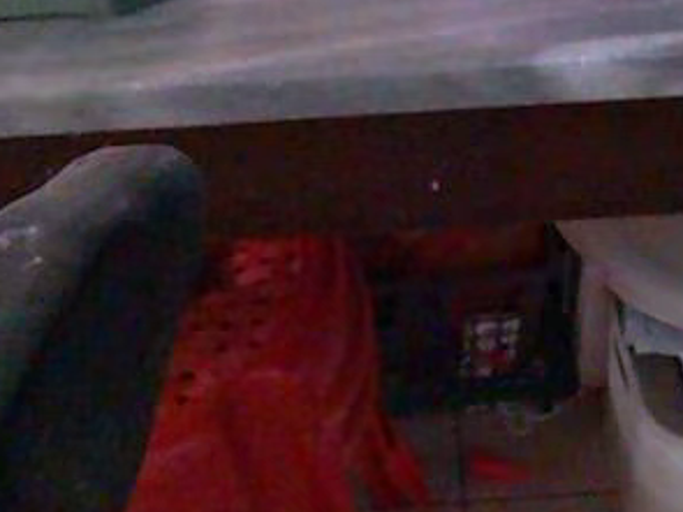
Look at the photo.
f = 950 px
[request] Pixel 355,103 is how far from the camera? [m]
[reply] ~0.287 m.
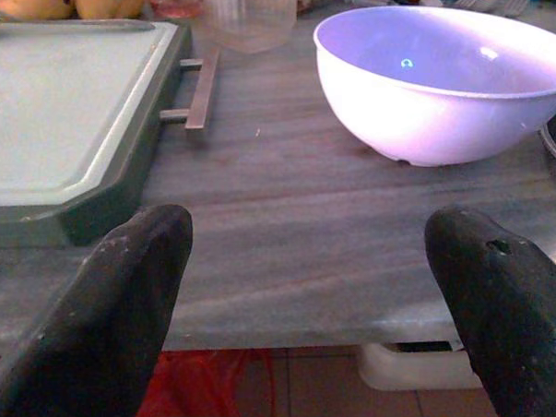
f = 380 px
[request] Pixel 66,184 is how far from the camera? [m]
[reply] ~0.173 m.
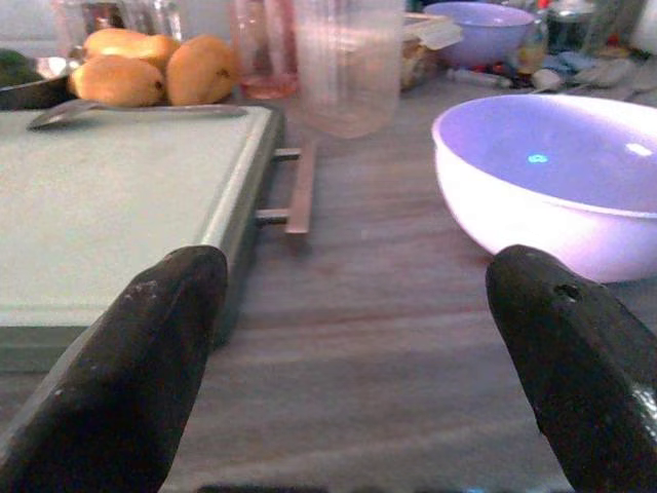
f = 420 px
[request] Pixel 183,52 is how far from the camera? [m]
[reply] ~0.397 m.
